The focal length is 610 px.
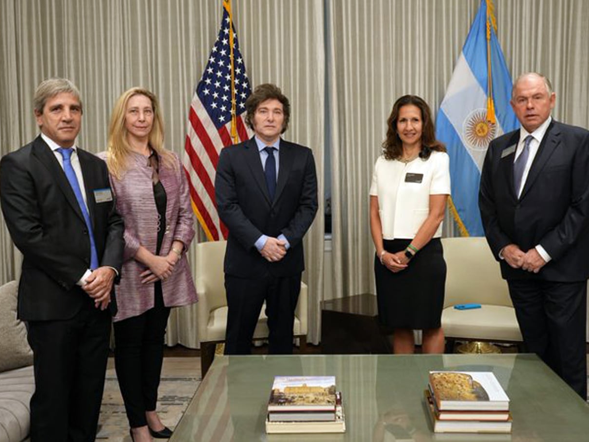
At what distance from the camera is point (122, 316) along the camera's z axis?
2787mm

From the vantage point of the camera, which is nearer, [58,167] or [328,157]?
[58,167]

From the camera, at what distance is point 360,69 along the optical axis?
4585mm

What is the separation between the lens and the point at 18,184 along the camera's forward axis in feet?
7.56

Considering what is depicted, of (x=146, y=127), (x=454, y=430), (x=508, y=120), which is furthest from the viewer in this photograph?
(x=508, y=120)

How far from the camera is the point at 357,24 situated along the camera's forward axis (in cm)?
455

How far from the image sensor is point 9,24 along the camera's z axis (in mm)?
4629

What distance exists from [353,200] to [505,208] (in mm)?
1809

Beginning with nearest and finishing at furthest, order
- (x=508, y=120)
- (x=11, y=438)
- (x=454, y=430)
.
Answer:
(x=454, y=430)
(x=11, y=438)
(x=508, y=120)

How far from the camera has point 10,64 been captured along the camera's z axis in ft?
15.3

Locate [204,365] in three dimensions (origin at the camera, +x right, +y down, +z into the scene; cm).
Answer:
(-53, 85, 359)

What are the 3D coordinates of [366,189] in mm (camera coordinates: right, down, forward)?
(551, -244, 4647)

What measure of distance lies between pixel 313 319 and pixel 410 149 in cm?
189

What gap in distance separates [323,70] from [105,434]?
291cm

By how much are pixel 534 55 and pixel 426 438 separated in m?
3.59

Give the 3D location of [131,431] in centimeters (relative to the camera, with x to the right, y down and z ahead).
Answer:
(-78, 101, 293)

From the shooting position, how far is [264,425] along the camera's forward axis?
188 cm

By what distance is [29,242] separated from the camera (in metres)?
2.30

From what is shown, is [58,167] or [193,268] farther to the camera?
[193,268]

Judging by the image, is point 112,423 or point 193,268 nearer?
point 112,423

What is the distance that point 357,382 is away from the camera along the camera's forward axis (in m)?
2.26

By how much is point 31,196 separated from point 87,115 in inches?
99.3

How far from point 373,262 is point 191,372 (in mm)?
1578
